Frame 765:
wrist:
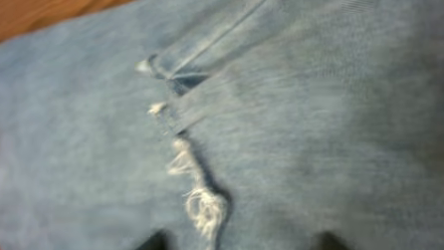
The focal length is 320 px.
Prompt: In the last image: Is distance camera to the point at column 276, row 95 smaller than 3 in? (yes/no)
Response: No

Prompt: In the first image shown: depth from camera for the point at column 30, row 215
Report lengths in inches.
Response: Roughly 14.7 in from the viewpoint.

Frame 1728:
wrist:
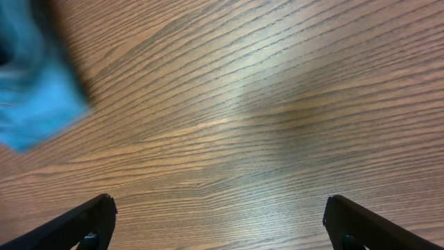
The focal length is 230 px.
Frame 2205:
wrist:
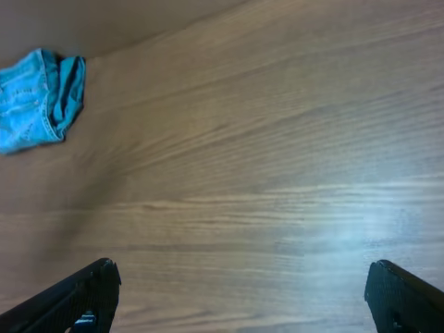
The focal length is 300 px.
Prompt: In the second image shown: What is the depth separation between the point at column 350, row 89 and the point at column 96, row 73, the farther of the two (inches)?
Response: 2.6 in behind.

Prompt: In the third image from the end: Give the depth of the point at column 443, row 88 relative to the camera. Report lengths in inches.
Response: It's 5.3 in away.

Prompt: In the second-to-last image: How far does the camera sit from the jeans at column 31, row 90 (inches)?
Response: It's 11.0 in away.

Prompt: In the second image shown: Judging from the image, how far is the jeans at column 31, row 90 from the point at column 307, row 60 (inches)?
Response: Roughly 12.9 in.

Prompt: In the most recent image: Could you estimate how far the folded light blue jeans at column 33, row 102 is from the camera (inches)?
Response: Roughly 28.4 in.

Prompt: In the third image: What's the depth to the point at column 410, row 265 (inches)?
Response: Around 12.7 in.

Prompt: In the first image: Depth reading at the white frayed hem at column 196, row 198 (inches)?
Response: 8.9 in from the camera.

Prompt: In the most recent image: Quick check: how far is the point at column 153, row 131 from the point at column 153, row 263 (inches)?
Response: About 9.5 in, straight-line.

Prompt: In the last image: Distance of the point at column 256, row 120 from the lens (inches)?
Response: Somewhere near 18.8 in.

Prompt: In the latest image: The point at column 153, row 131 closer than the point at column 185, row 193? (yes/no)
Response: No

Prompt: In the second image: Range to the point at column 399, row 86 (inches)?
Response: About 8.3 in from the camera.

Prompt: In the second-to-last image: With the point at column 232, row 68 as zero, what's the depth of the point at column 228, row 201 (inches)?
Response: Around 1.6 in, I think.

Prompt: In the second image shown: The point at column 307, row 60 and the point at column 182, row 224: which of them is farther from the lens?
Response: Probably the point at column 182, row 224.

